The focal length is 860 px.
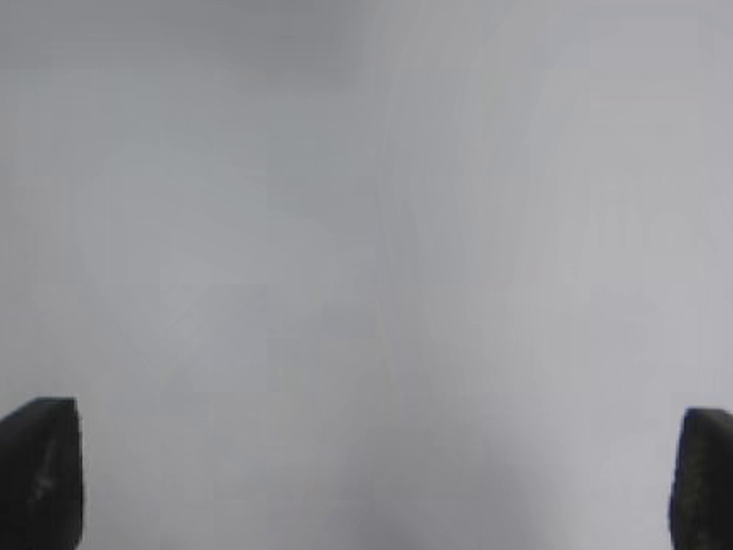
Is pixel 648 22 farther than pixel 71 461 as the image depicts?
Yes

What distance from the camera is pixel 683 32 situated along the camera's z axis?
25.0cm

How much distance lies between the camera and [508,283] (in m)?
0.277

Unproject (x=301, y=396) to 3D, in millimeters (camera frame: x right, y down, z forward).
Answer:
(-22, 41, 292)

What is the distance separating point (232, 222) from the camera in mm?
270

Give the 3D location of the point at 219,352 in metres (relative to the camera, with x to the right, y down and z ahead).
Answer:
(-0.048, 0.025, 0.286)

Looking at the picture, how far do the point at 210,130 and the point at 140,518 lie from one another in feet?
0.467

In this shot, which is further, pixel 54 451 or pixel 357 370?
pixel 357 370

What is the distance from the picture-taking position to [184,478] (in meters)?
0.303

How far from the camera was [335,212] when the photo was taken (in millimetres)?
268

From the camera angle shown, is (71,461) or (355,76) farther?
(355,76)

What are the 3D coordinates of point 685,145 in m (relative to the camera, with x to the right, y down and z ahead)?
(0.097, -0.040, 0.262)

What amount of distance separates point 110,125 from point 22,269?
0.184 ft

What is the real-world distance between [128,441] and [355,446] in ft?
0.252

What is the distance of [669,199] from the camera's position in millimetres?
268

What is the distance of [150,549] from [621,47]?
9.14 inches

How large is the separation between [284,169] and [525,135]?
74 millimetres

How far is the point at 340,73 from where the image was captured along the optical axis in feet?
0.829

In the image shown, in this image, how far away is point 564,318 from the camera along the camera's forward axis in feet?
0.926

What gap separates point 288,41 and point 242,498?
0.519 feet

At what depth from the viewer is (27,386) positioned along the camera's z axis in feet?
0.952
